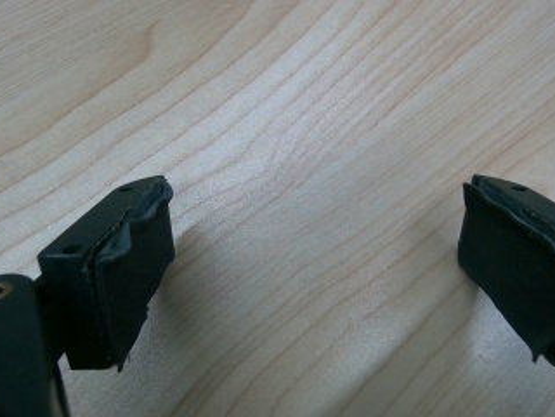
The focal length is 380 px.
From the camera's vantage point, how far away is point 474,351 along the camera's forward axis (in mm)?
89

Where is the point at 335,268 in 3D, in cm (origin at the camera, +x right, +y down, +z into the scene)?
(1.5, 1.6, 9.9)

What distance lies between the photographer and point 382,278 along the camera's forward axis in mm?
97

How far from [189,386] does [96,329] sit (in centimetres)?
3.5

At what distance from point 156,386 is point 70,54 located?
0.11 meters

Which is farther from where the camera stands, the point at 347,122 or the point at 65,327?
the point at 347,122

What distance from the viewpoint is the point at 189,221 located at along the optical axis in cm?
10.5

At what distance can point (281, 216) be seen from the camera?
0.10 metres

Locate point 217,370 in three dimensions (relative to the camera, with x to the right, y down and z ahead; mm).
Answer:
(-14, 38, 89)

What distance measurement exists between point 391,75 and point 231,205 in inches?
2.77

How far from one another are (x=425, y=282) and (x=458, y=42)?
0.294 feet

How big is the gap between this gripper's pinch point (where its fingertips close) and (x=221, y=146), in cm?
3.7

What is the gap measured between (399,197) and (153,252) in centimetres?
6.8

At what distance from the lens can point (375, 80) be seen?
125 millimetres

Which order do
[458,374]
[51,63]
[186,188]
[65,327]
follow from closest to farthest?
[65,327], [458,374], [186,188], [51,63]

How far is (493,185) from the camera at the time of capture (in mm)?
78

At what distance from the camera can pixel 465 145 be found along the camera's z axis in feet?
0.37

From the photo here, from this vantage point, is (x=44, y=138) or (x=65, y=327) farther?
(x=44, y=138)

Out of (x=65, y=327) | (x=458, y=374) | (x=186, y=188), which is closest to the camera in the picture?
(x=65, y=327)

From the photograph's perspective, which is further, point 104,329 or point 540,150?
point 540,150

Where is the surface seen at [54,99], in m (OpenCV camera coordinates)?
(-0.073, -0.036, 0.125)

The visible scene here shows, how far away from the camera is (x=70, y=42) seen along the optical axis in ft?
0.45

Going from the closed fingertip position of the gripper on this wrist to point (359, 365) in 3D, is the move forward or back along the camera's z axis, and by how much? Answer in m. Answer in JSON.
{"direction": "back", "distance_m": 0.023}

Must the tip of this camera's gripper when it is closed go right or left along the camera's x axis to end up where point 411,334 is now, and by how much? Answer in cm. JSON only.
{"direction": "right", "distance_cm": 2.0}

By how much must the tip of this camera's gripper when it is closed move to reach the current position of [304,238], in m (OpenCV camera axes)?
(-0.006, 0.006, -0.009)

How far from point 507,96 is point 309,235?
0.08 meters

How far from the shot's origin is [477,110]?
0.12 metres
